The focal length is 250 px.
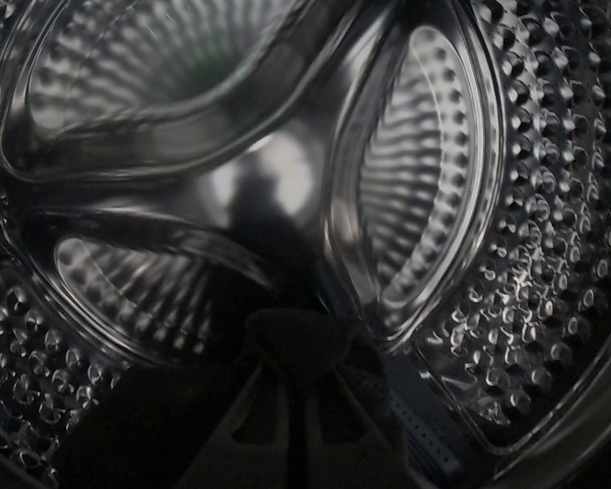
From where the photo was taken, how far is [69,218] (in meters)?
0.160

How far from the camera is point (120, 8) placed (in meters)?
0.108

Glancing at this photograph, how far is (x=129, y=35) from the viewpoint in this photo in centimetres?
12.3

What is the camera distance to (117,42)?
4.82 inches
